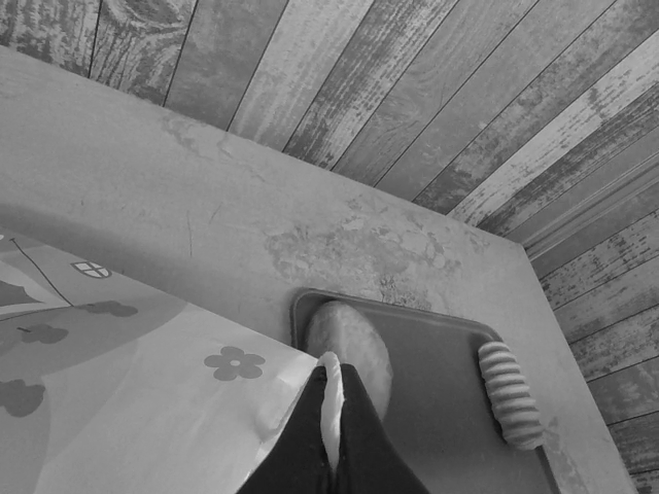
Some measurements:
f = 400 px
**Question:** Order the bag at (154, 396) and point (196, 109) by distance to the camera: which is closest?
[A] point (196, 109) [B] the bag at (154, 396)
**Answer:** B

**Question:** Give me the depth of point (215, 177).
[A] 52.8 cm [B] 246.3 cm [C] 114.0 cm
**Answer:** A

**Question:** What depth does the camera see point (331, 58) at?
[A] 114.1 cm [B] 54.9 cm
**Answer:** B

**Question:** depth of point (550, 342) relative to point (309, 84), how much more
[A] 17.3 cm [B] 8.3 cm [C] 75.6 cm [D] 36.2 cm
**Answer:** A

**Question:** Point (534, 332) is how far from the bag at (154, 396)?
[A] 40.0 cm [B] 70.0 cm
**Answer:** B

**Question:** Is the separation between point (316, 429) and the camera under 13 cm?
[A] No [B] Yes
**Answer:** B

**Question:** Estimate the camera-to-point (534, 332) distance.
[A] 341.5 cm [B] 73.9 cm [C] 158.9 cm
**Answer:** B

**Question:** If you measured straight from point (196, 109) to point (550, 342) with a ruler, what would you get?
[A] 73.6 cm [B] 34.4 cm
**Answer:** A

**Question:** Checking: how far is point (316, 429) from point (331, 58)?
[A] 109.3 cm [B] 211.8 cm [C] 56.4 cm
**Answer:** C

